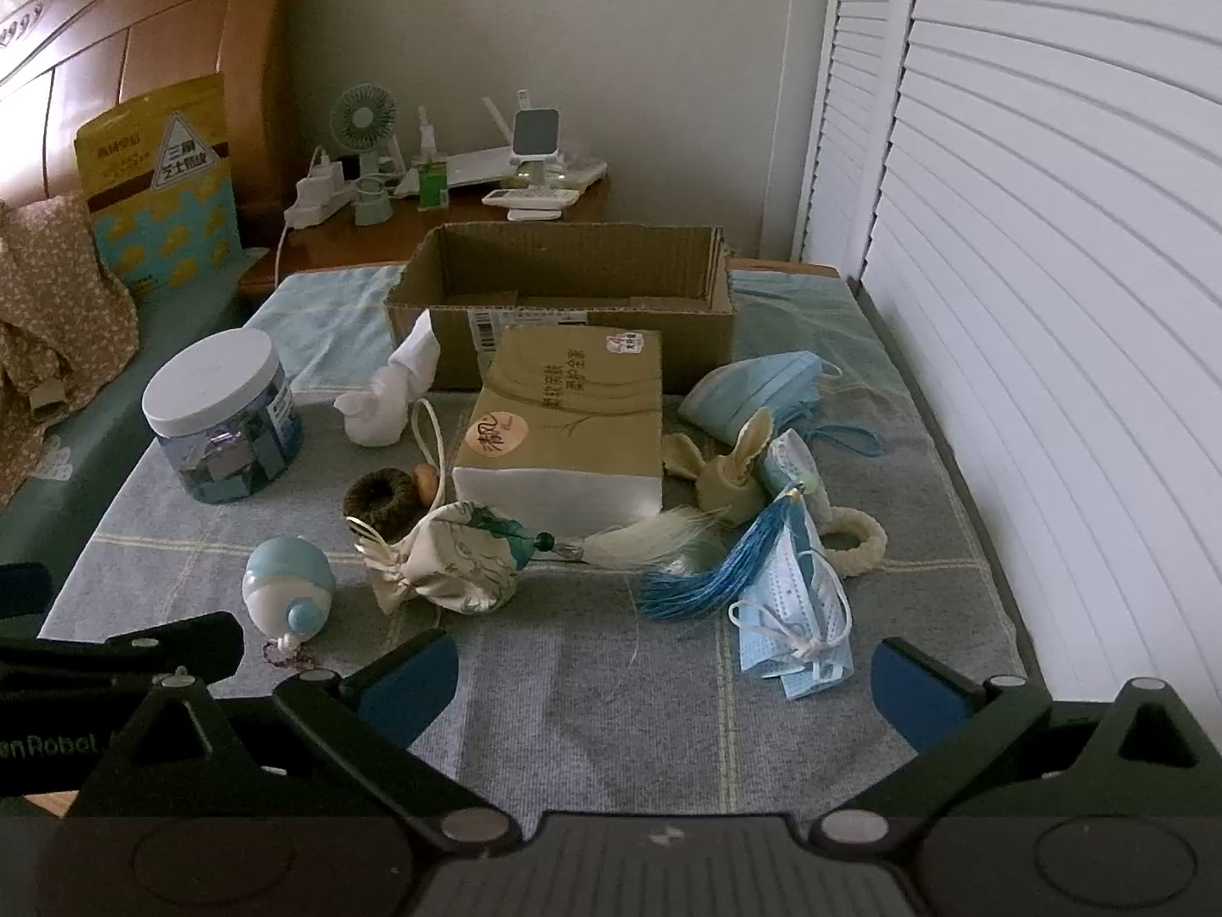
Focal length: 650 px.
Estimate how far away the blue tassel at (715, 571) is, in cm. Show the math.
True size ≈ 7.5 cm
Edge pixels: (645, 614), (780, 533)
Apparent size = √((780 - 645)² + (614 - 533)²) = 157 px
Distance = focal length × true size / apparent size = 650 × 7.5 / 157 = 31.1 cm
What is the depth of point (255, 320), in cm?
49.7
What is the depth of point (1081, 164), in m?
0.244
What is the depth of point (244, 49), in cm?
64.3
